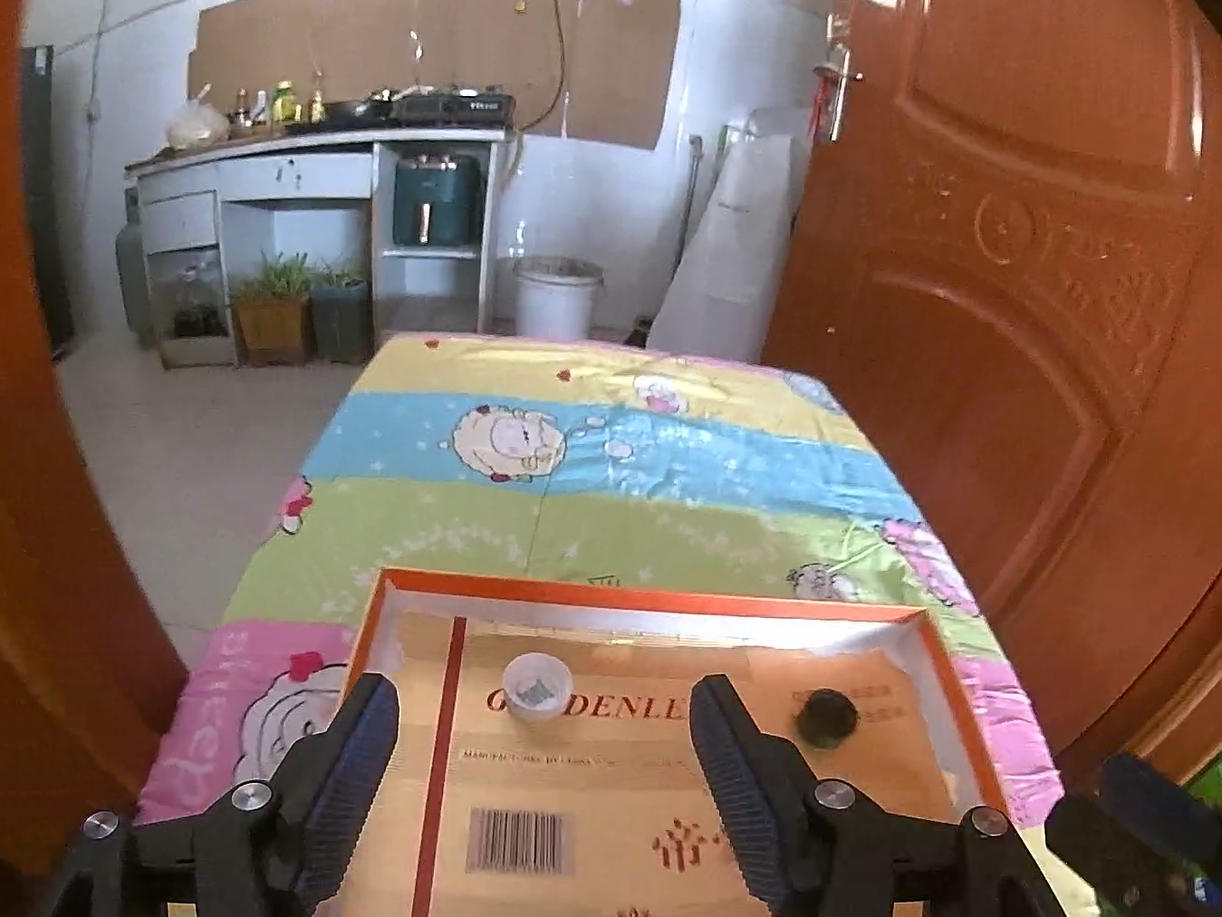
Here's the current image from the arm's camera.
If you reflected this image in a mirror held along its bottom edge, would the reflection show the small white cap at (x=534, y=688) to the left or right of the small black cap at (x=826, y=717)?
left

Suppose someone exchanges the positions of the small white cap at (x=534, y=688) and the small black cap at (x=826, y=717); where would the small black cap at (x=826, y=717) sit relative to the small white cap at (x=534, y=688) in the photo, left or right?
left

